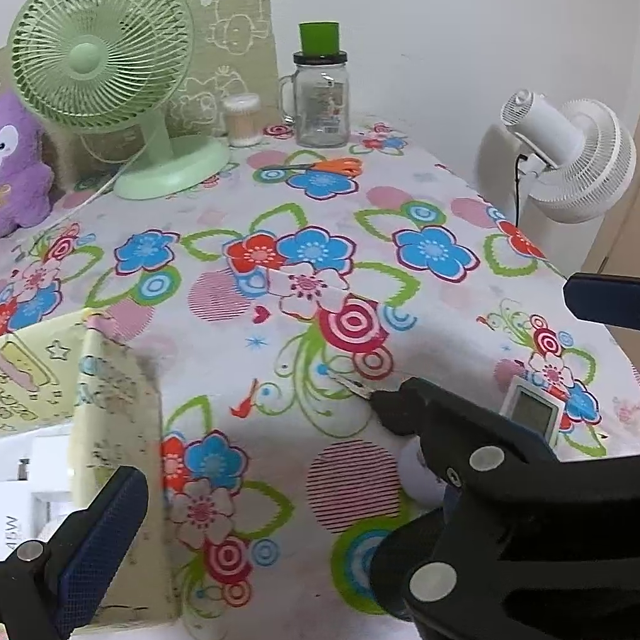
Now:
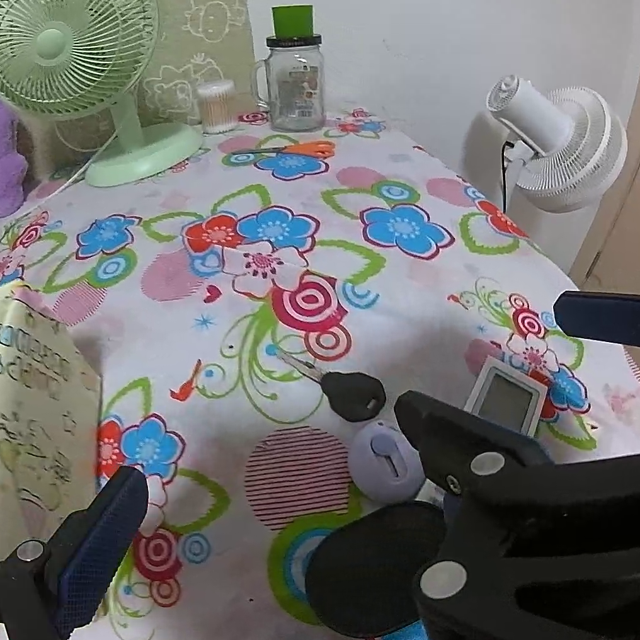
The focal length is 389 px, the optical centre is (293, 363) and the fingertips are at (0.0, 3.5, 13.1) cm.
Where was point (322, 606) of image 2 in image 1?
[381, 598]
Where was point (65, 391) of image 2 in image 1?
[137, 413]
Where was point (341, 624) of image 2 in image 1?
[398, 613]
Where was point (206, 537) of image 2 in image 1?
[274, 541]
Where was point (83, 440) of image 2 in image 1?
[151, 457]
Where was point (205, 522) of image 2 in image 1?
[272, 528]
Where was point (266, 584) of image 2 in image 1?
[330, 582]
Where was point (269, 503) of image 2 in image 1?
[330, 509]
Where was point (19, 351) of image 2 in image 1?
[101, 379]
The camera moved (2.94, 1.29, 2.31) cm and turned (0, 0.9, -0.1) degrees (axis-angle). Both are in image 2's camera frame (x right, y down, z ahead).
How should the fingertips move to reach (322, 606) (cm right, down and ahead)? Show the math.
Same point in image 1: (381, 598)
Lens distortion: too large to triangulate
Depth ≈ 13.9 cm
Right of the camera ≈ 1.2 cm
Down from the camera ≈ 10.1 cm
Offset = (right, down, depth) - fingertips = (1.2, 10.1, 13.9) - (0.0, 3.5, 13.1) = (1.2, 6.6, 0.8) cm
Between the fingers? no
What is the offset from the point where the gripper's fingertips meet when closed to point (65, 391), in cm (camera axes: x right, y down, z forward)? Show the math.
Same point in image 1: (137, 413)
Lens distortion: too large to triangulate
Depth ≈ 18.0 cm
Right of the camera ≈ -12.1 cm
Down from the camera ≈ 1.5 cm
Offset = (right, down, depth) - fingertips = (-12.1, 1.5, 18.0) - (0.0, 3.5, 13.1) = (-12.1, -2.0, 4.9) cm
Between the fingers? no
